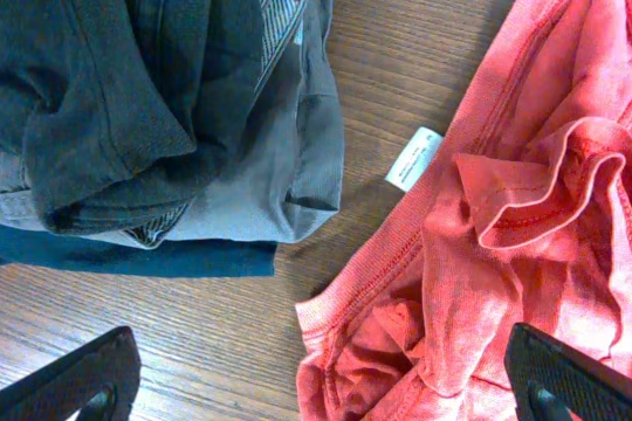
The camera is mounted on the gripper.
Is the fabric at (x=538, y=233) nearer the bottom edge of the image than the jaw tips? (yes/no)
no

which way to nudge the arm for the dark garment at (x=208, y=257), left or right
left

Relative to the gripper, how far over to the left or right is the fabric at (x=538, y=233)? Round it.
8 cm to the right

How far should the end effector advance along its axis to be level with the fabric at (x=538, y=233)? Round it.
roughly 6 cm

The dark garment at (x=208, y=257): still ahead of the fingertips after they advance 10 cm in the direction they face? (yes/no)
no

